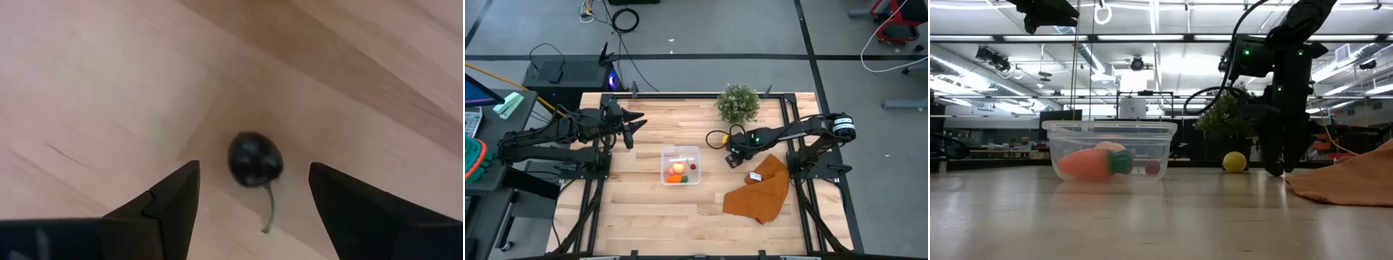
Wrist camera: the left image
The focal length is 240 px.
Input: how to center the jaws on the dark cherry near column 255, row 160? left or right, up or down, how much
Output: 2 mm to the right, 3 mm up.
